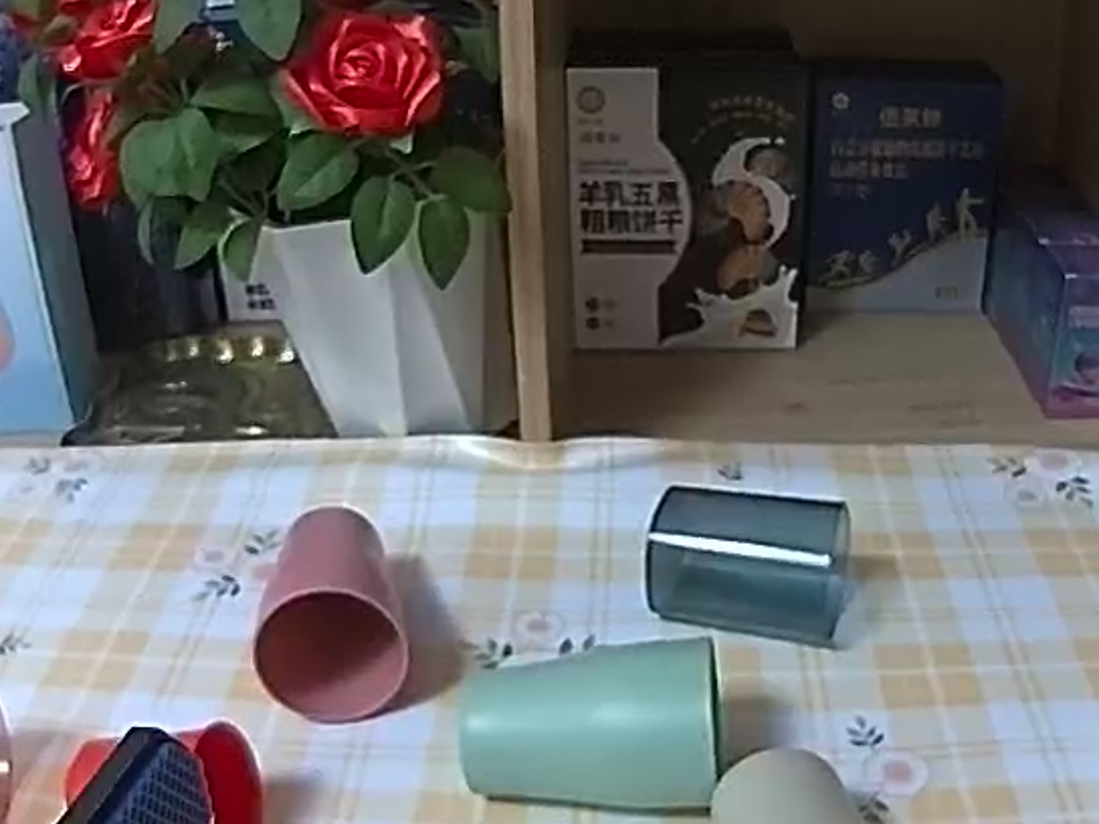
Does a rightward nudge carry the brown cup seen at (334,635) away from the centre or toward the centre of the image?
=> toward the centre
A person stands opposite the camera, facing it. Is 'reach right from the teal cup seen at (603,726)' the right advice for getting the brown cup seen at (334,635)?
=> yes
